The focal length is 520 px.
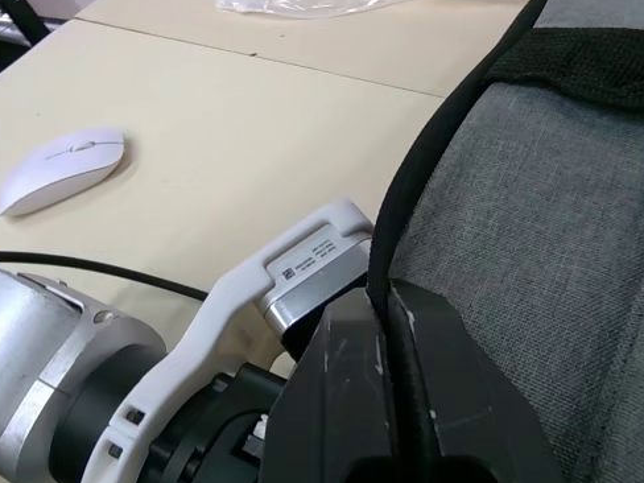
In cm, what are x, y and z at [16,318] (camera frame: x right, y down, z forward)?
(-9.0, 2.3, 15.2)

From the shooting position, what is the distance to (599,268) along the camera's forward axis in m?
0.102

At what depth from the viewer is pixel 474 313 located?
0.099m

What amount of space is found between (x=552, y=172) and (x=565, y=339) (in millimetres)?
44

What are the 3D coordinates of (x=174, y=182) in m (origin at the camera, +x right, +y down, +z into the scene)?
(-0.102, -0.041, 0.364)

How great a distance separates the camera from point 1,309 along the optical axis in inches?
6.05

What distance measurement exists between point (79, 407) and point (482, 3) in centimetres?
38.5

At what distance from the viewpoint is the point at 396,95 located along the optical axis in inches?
13.86

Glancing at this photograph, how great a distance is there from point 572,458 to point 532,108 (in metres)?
0.088

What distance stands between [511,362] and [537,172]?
5.0cm

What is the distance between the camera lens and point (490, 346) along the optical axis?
95 millimetres

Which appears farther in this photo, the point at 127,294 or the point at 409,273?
the point at 127,294

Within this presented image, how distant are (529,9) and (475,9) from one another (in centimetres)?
23.0

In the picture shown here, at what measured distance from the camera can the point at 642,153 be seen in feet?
0.399

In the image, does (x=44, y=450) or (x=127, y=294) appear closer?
(x=44, y=450)

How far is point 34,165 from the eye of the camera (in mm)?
410

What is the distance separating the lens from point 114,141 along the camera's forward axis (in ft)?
1.316

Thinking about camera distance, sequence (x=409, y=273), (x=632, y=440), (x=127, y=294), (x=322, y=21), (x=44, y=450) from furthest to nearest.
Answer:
(x=322, y=21) > (x=127, y=294) > (x=44, y=450) > (x=409, y=273) > (x=632, y=440)

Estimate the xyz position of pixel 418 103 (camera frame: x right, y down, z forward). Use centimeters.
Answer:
(6.3, -8.9, 34.0)

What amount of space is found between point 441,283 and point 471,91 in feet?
0.210

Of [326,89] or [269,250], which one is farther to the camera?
[326,89]

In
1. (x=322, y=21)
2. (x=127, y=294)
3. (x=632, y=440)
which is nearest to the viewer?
(x=632, y=440)

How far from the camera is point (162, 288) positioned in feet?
0.986
